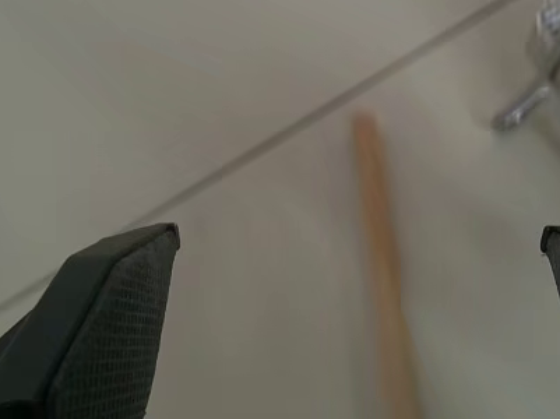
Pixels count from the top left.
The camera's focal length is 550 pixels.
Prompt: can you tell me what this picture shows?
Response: a blurry view of a wooden stick against a pale surface with a diagonal line, with a shiny metal object in the top right corner and dark gripper fingers at the edges.

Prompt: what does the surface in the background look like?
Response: plain, pale grey with a darker line across it

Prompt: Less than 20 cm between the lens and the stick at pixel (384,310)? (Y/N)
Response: Y

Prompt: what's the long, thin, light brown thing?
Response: a wooden stick or rod

